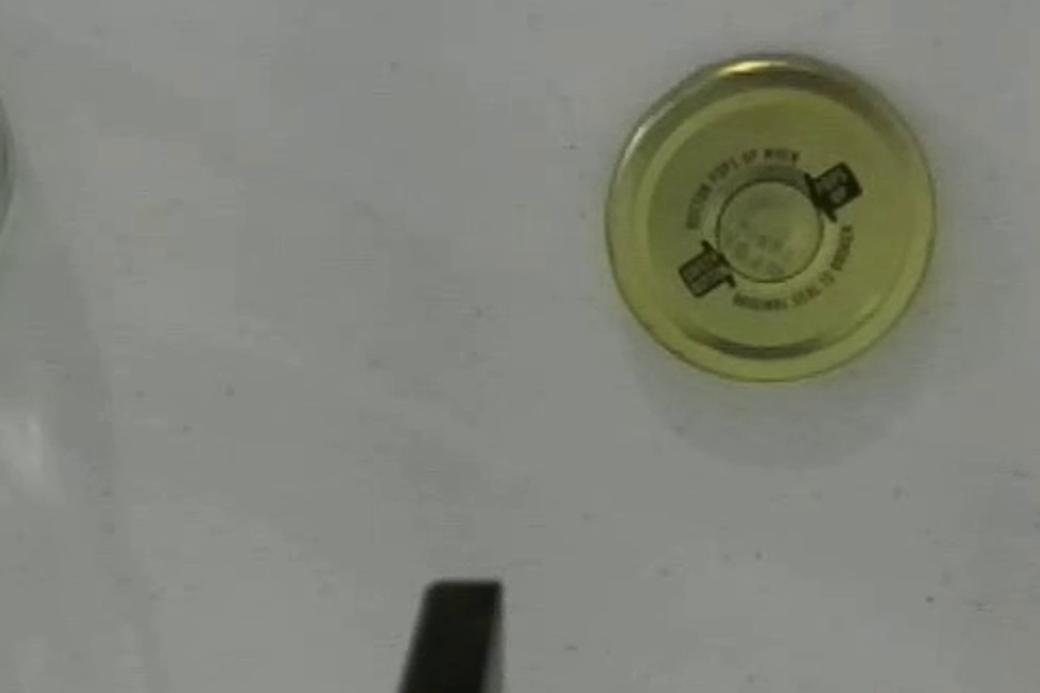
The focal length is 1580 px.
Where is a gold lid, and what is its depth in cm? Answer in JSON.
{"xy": [769, 182], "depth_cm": 30.8}
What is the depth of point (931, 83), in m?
0.309
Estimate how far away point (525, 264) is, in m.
0.328
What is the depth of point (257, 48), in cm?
31.2
